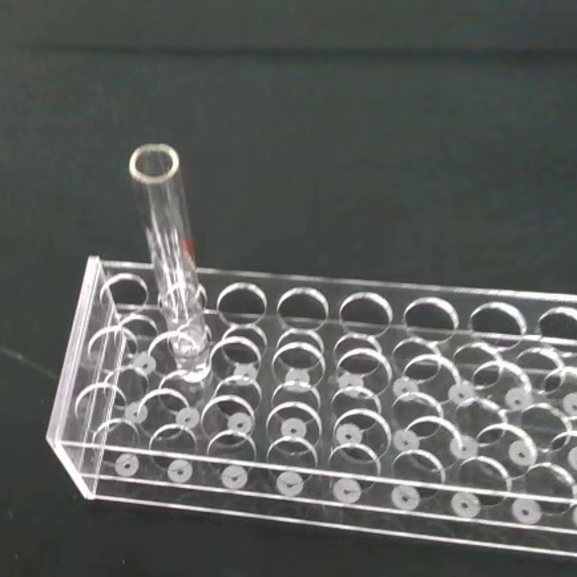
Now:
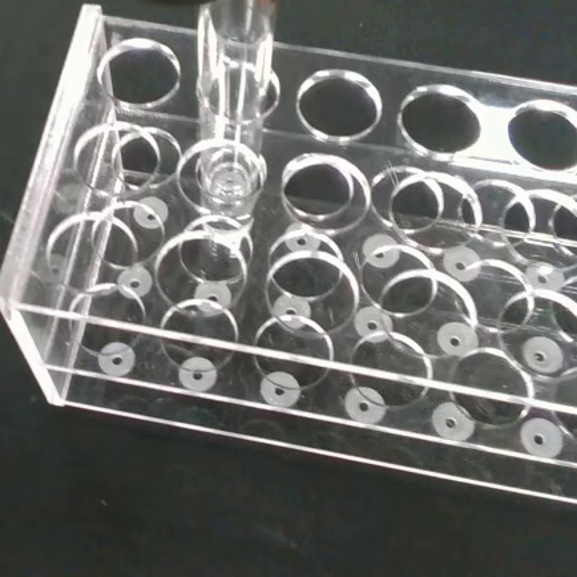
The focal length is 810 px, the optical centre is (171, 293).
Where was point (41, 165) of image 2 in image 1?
[69, 357]
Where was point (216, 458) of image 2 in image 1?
[195, 526]
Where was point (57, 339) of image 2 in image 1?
[86, 457]
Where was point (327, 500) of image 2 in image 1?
[268, 549]
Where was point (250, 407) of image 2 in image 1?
[216, 491]
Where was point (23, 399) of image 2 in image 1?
[68, 496]
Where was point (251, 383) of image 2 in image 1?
[216, 474]
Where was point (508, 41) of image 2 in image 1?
[381, 223]
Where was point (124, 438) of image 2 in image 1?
[134, 517]
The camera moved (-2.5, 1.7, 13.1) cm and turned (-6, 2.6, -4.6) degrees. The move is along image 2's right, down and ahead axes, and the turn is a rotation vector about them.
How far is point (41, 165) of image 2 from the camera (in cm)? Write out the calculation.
Match in image 1: (69, 357)
Lens distortion: small
Without the rotation = (69, 357) rotated by (6, -2.6, 4.6) degrees = (30, 262)
Disparity in y = 262 - 165 = 97 px
Pixels from centre = 262 - 293 = -31 px
Depth = (focal length × move down - pixels from centre × move ahead) / disparity = (810 × 1.7 - (-31) × 13.1) / 97 = (1377 - (-406.1)) / 97 = 1783.1 / 97 = 18.4 cm
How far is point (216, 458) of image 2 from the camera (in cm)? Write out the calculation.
Match in image 1: (195, 526)
Lens distortion: small
Without the rotation = (195, 526) rotated by (6, -2.6, 4.6) degrees = (143, 436)
Disparity in x = 143 - 216 = -73 px
Pixels from centre = 143 - 171 = -28 px
Depth = (focal length × move right - pixels from centre × move ahead) / disparity = (810 × (-2.5) - (-28) × 13.1) / (-73) = (-2025 - (-366.8)) / (-73) = -1658.2 / (-73) = 22.7 cm
